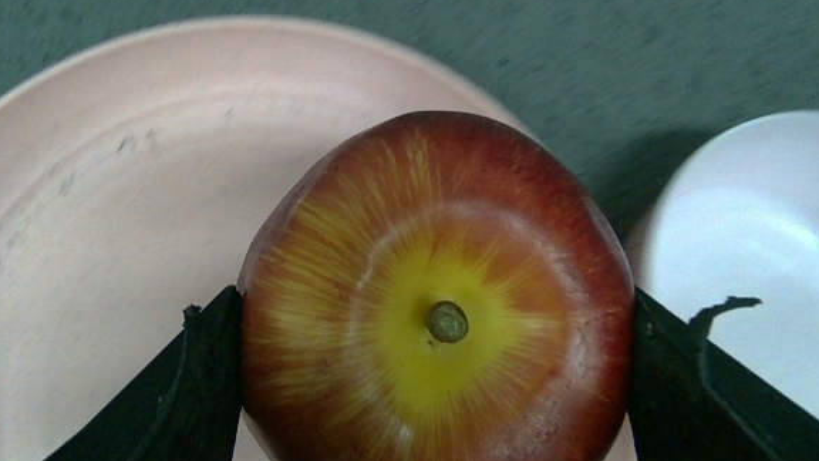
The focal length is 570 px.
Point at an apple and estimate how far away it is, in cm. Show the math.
Pixel: (437, 289)
Endpoints: (243, 323), (630, 323)
Size in the image = 630 − 243 = 387 px
Physical size ≈ 6.3 cm
Distance from the camera = focal length × physical size / size in the image = 570 × 6.3 / 387 = 9.3 cm
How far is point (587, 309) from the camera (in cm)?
8.8
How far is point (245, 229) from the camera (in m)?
0.191
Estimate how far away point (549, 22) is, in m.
0.234
